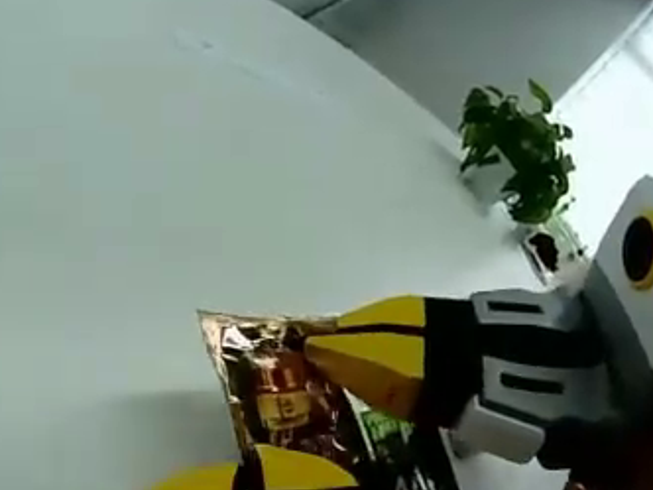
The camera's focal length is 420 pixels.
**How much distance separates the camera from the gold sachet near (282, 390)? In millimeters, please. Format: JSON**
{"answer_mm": 144}

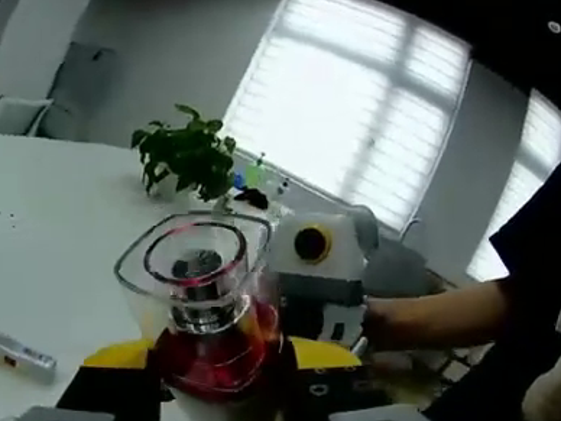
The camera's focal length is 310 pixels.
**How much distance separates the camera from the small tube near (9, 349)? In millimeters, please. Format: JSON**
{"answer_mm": 211}

